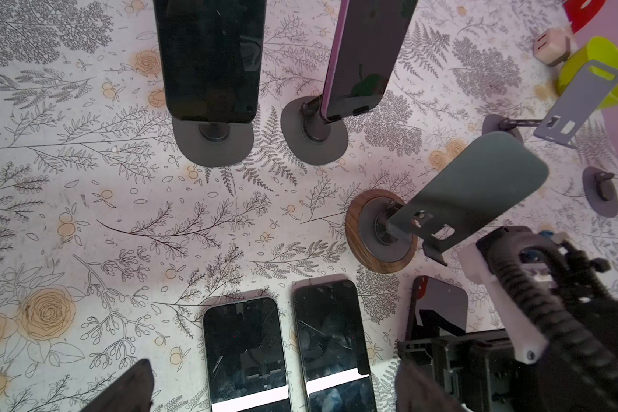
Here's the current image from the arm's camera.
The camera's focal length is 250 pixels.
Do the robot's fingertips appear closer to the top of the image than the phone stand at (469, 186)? no
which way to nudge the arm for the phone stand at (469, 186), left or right right
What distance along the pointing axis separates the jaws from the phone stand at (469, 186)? 4.8 in
